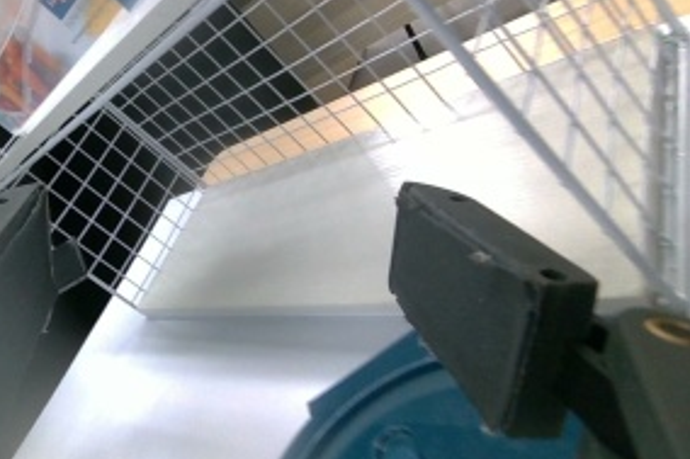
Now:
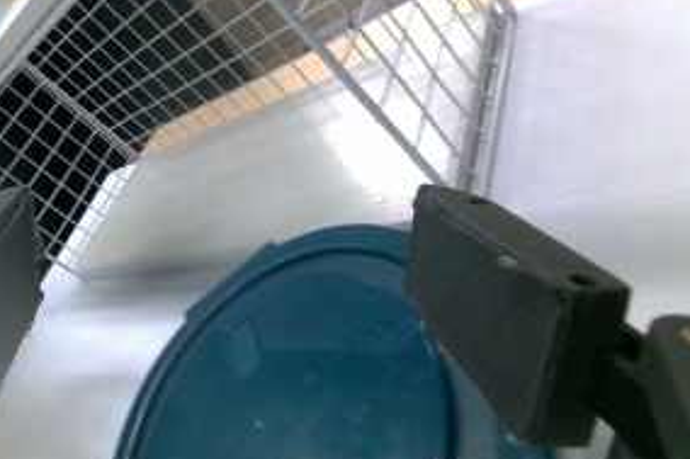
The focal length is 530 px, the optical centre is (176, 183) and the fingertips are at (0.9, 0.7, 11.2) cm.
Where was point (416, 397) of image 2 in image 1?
out of view
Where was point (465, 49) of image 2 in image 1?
[632, 77]
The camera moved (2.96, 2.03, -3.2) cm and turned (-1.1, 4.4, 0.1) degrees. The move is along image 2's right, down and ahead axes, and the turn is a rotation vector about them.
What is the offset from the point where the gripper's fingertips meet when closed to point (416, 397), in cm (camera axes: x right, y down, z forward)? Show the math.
Same point in image 1: out of view, so can't triangulate
Depth by eye ≈ 12.3 cm
Right of the camera = (x - centre x) × depth / focal length = (416 - 176) × 12.3 / 530 = 5.6 cm
Down from the camera = (y - centre y) × depth / focal length = (397 - 183) × 12.3 / 530 = 5.0 cm
From the fingertips = (right, down, depth) - fingertips = (5.6, 5.0, 12.3) - (0.9, 0.7, 11.2) = (4.7, 4.3, 1.1) cm
Would the fingertips close on that exact spot? no
